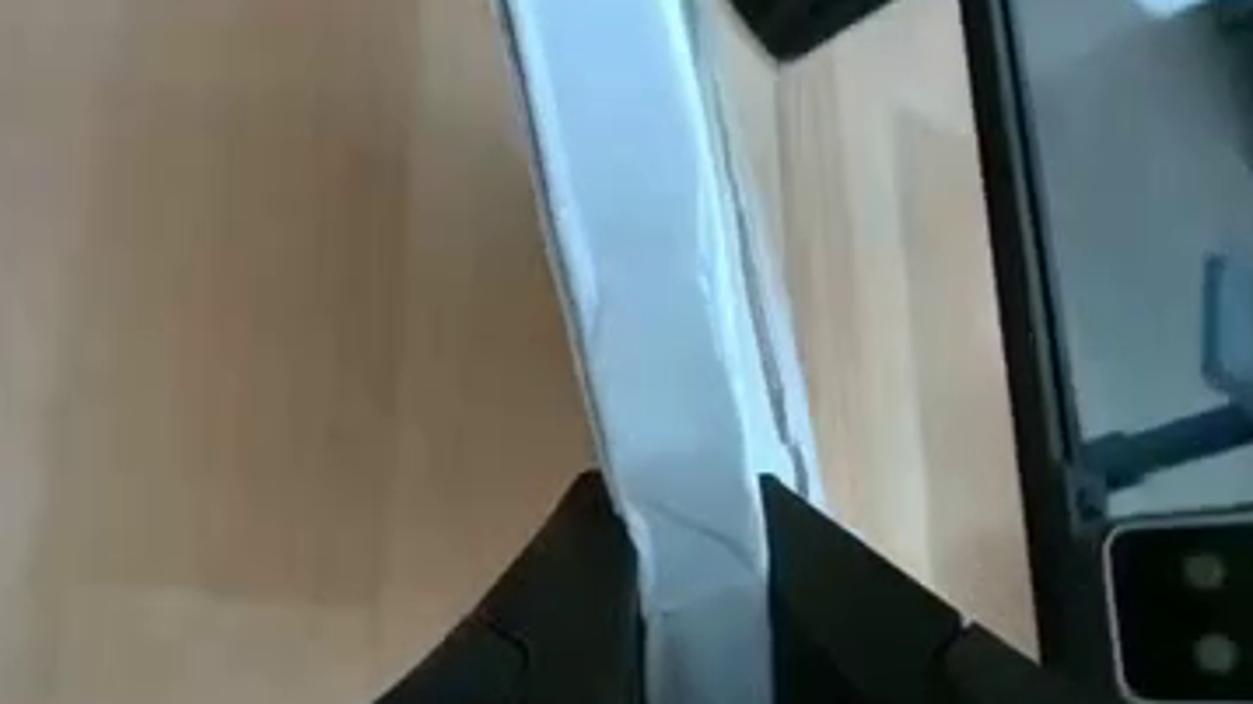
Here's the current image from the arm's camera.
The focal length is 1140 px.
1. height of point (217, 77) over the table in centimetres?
0.0 cm
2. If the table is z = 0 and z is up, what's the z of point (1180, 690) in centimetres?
2.2 cm
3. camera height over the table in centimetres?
12.9 cm
